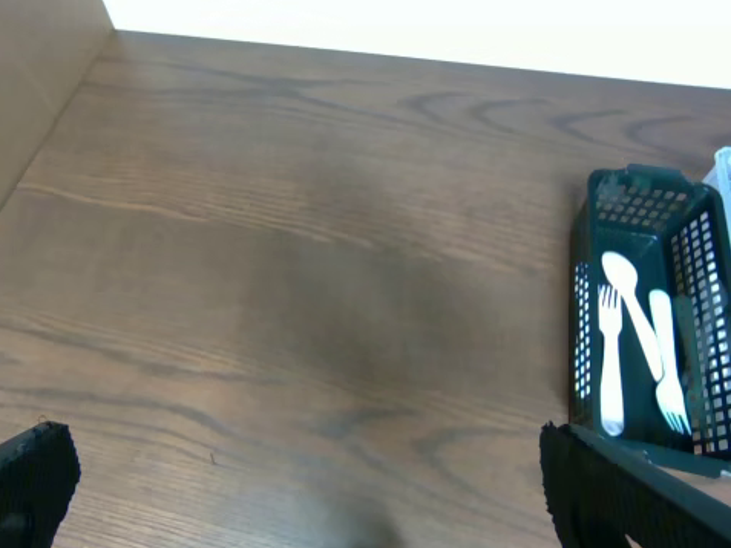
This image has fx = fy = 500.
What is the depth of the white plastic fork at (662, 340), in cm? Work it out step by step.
Real size: about 15.0 cm
Endpoints: (654, 289), (676, 430)
Apparent size = sqrt((676 - 654)^2 + (430 - 289)^2) = 143 px
Depth = focal length * real size / apparent size = 500 * 15.0 / 143 = 52.4 cm
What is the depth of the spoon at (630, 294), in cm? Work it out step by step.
Real size: about 12.6 cm
Endpoints: (610, 252), (661, 360)
Apparent size = sqrt((661 - 610)^2 + (360 - 252)^2) = 119 px
Depth = focal length * real size / apparent size = 500 * 12.6 / 119 = 52.9 cm
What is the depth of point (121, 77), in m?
0.780
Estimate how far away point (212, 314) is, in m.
0.574
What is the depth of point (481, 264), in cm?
57.9
